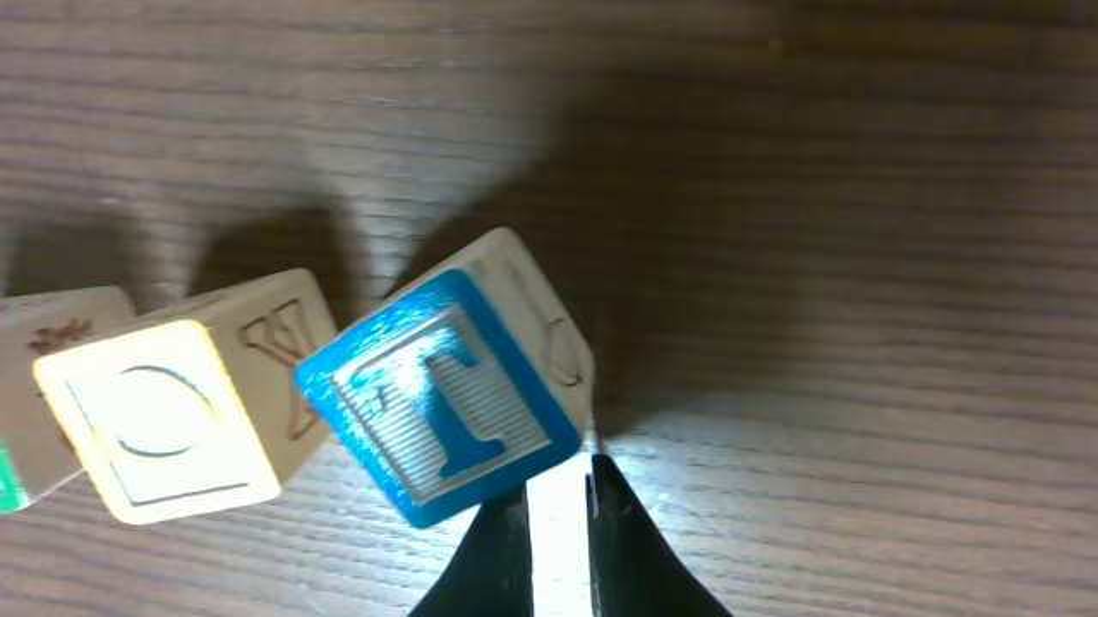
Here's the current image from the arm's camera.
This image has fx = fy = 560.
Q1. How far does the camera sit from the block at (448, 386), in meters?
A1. Around 0.072 m.

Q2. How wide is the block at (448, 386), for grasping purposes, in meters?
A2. Around 0.040 m.

